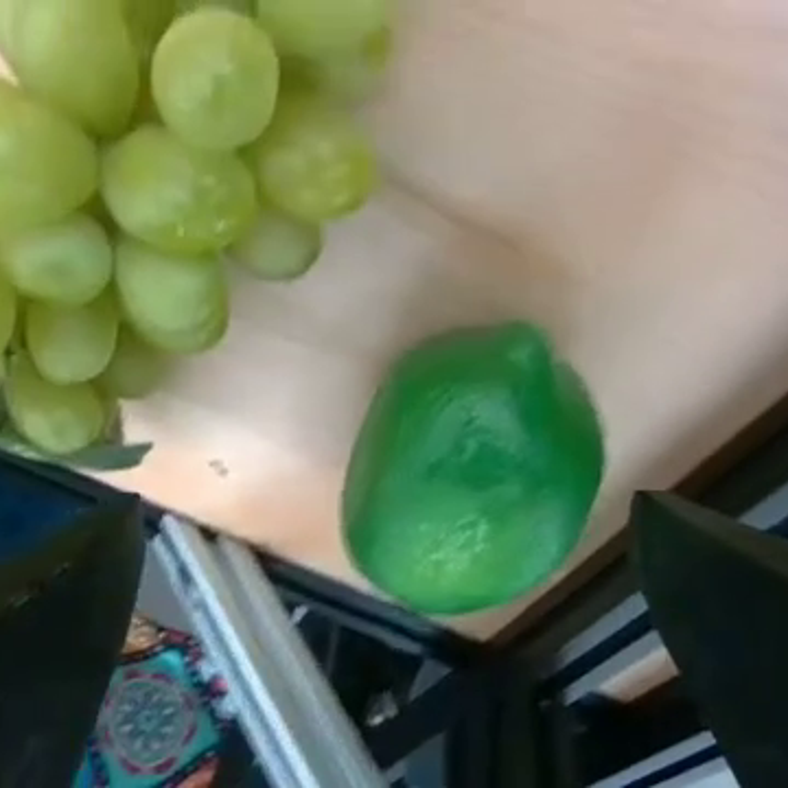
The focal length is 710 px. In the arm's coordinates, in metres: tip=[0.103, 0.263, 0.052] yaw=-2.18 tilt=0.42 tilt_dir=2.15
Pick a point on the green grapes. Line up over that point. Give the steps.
Green grapes: at (84, 187)
Spot straight below the gripper: (413, 297)
Gap right in the picture ~ -0.049 m
Gap up in the picture ~ 0.040 m
Picture right, in the arm's axes = (cos(yaw), sin(yaw)) = (cos(-2.18), sin(-2.18)) = (-0.572, -0.820)
Picture up, in the arm's axes = (-sin(yaw), cos(yaw)) = (0.820, -0.572)
Move = gap right * picture right + gap up * picture up = -0.049 * (-0.572, -0.820) + 0.040 * (0.820, -0.572) = (0.061, 0.017) m
New position = tip + move = (0.103, 0.263) + (0.061, 0.017) = (0.164, 0.280) m
Distance to move = sqrt(0.061**2 + 0.017**2) = 0.063 m
Already lined up (within 0.02 m)? 0.063 >= 0.02, so no
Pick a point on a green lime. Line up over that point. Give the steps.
Green lime: at (476, 465)
Spot straight below the gripper: (413, 297)
Gap right in the picture ~ 0.015 m
Gap up in the picture ~ -0.010 m
Picture right, in the arm's axes = (cos(yaw), sin(yaw)) = (cos(-2.18), sin(-2.18)) = (-0.572, -0.820)
Picture up, in the arm's axes = (-sin(yaw), cos(yaw)) = (0.820, -0.572)
Move = gap right * picture right + gap up * picture up = 0.015 * (-0.572, -0.820) + (-0.010) * (0.820, -0.572) = (-0.017, -0.007) m
New position = tip + move = (0.103, 0.263) + (-0.017, -0.007) = (0.086, 0.256) m
Distance to move = sqrt((-0.017)**2 + (-0.007)**2) = 0.018 m
Already lined up (within 0.02 m)? 0.018 < 0.02, so yes
